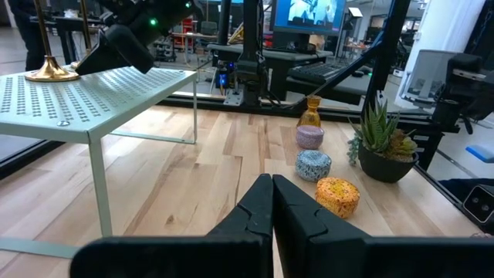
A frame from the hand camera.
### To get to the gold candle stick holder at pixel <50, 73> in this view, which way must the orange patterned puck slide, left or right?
Left

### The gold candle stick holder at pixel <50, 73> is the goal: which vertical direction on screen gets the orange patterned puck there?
Up

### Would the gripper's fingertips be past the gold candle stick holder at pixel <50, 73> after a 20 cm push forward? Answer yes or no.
No

